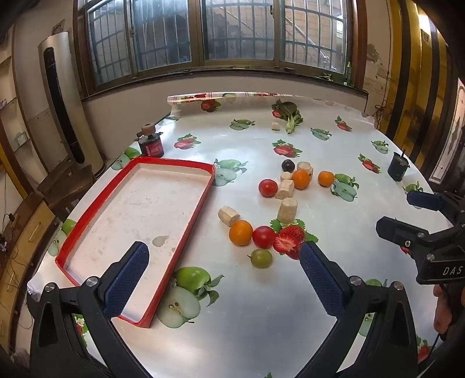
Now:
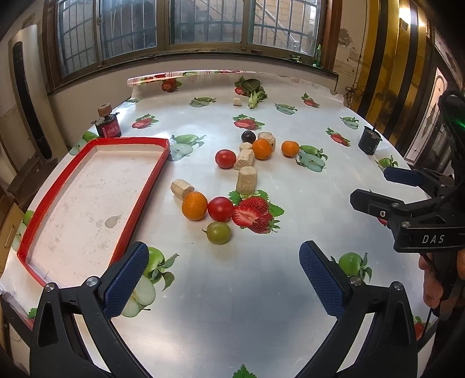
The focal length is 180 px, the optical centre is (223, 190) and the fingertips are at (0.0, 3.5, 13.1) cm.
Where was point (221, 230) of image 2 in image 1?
[264, 256]
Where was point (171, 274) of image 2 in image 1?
[216, 292]
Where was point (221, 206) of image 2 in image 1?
[265, 235]
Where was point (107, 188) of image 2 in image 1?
[153, 207]
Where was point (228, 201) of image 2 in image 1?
[271, 230]
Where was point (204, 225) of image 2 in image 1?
[248, 251]
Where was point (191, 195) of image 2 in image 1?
[239, 223]
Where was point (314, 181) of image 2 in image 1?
[346, 211]
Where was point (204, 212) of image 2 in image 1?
[249, 239]
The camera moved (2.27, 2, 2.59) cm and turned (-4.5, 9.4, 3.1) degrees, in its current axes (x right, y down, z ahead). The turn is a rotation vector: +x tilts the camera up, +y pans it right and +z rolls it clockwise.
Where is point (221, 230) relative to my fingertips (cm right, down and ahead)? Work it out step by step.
In image 1: (264, 256)
Lens distortion: too large to triangulate
Estimated depth ≈ 19.9 cm
Right of the camera = (x − centre x) × depth / focal length = (221 − 223) × 19.9 / 180 = -0.2 cm
Down from the camera = (y − centre y) × depth / focal length = (230 − 190) × 19.9 / 180 = 4.4 cm
Offset = (right, down, depth) − fingertips = (-0.2, 4.4, 19.9) − (0.0, 3.5, 13.1) = (-0.2, 0.9, 6.8) cm
Between the fingers? no
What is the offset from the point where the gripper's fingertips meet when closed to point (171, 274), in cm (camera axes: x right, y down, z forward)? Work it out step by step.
In image 1: (216, 292)
Lens distortion: too large to triangulate
Estimated depth ≈ 17.9 cm
Right of the camera ≈ -5.8 cm
Down from the camera ≈ 9.3 cm
Offset = (right, down, depth) − fingertips = (-5.8, 9.3, 17.9) − (0.0, 3.5, 13.1) = (-5.8, 5.8, 4.8) cm
Between the fingers? no
